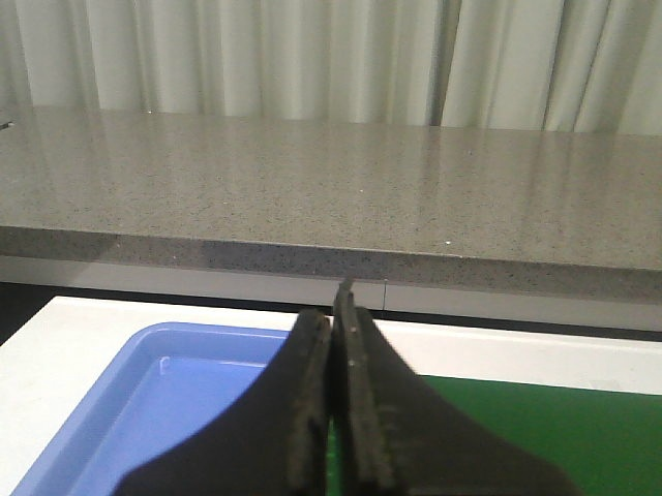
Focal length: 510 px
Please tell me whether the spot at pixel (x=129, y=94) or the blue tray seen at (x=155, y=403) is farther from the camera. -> spot at pixel (x=129, y=94)
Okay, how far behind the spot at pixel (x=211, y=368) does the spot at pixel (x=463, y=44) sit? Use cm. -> 52.4
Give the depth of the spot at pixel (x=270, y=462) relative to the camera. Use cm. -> 6.1
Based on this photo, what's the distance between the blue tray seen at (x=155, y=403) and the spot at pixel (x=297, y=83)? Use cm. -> 79.6
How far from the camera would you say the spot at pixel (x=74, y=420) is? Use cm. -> 42.9
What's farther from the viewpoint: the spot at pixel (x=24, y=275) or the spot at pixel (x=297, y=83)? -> spot at pixel (x=297, y=83)
